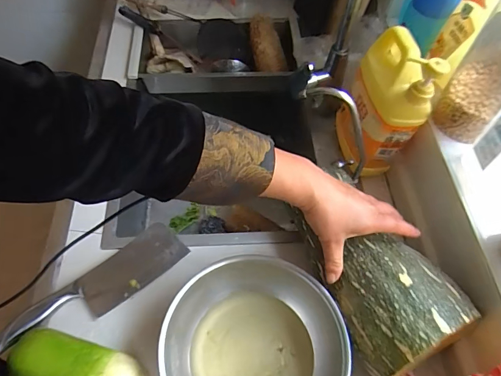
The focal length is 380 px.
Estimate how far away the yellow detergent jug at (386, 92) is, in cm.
60.5
